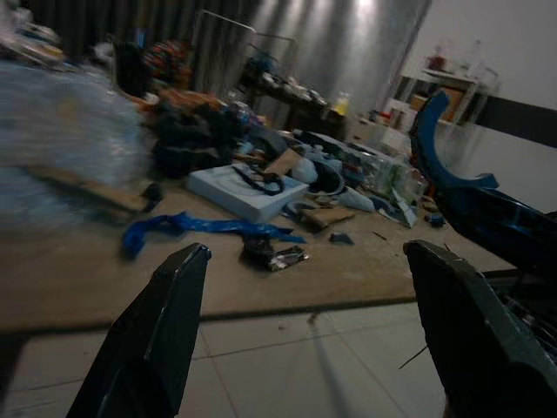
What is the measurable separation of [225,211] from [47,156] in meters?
0.19

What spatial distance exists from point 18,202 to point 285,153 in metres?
0.42

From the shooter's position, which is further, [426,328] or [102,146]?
[102,146]

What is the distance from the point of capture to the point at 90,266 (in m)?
0.26

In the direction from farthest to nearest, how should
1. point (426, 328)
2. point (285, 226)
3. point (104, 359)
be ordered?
point (285, 226), point (426, 328), point (104, 359)

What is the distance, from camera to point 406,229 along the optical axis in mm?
623

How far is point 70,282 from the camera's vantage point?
239mm

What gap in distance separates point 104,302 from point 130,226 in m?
0.09

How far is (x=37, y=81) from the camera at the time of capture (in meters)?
0.30

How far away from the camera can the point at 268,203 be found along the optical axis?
0.45m

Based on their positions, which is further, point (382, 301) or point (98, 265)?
point (382, 301)

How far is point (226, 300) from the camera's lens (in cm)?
27.8

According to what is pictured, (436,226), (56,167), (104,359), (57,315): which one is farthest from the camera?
(436,226)

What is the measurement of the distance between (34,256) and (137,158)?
202 mm

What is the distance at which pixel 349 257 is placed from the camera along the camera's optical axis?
16.74 inches

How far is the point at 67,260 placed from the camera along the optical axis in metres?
0.26

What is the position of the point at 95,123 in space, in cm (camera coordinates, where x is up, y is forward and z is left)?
(7.9, 33.3, 17.8)

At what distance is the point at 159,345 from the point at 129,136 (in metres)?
0.34

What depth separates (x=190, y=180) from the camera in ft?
1.48

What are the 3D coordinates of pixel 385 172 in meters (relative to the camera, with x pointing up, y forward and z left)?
(0.072, 0.745, -0.216)

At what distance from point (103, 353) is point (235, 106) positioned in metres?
0.68

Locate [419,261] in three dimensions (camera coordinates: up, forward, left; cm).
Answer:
(-1.6, 10.1, -3.9)

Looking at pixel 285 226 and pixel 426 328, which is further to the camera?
pixel 285 226
